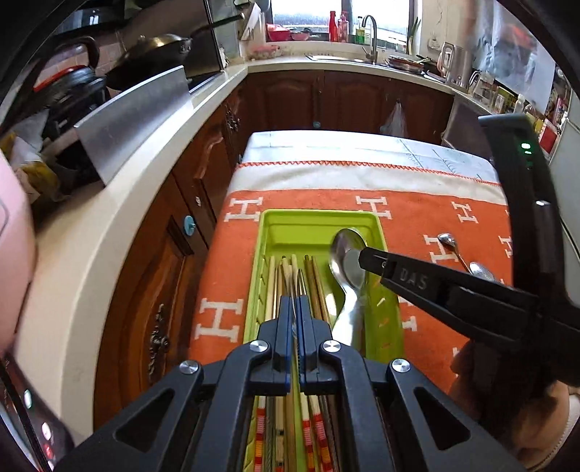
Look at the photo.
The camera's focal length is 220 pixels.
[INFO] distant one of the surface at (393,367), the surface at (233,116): the surface at (233,116)
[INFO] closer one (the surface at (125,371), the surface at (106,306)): the surface at (106,306)
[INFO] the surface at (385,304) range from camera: 174 mm
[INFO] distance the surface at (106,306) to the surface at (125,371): 93 mm
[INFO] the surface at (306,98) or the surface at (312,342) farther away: the surface at (306,98)
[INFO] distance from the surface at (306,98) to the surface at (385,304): 1039 mm
